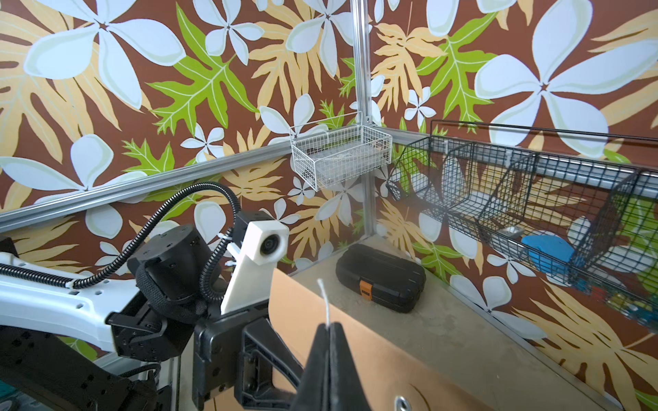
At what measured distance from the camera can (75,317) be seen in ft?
0.799

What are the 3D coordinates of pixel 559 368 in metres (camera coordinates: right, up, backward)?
(0.482, -0.316, -0.478)

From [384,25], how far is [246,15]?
1.170ft

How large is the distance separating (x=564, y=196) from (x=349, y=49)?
62.9cm

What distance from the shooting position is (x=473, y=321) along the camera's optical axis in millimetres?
581

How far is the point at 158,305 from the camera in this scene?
0.226 metres

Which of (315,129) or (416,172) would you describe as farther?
(315,129)

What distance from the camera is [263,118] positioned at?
2.109ft

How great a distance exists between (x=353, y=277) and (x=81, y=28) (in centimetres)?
77.7

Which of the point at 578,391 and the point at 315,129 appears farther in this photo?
the point at 315,129

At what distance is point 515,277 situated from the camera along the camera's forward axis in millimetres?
524

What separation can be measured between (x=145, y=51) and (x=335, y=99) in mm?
477

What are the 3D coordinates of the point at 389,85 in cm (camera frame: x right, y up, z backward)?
(18.0, 32.4, -66.9)

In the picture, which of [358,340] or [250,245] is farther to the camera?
[250,245]

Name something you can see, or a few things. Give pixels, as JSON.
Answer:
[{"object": "thin white string", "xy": [326, 302]}]

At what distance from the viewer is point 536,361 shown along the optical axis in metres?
0.488

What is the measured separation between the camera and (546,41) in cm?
36.0

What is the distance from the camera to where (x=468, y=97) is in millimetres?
488
